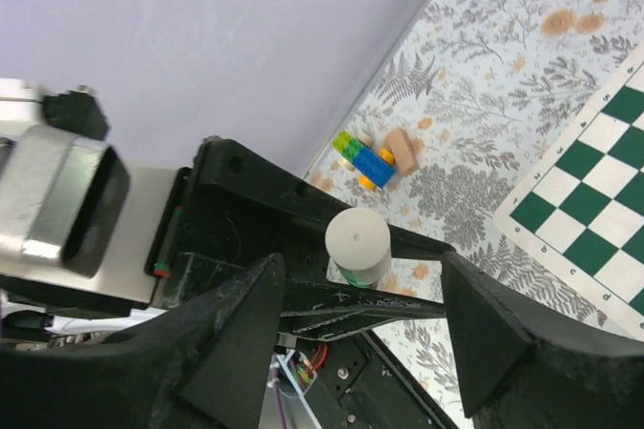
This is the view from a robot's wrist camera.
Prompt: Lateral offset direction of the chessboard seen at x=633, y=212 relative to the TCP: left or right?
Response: Right.

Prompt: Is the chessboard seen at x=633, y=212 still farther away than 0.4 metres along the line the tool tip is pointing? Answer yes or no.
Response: No.

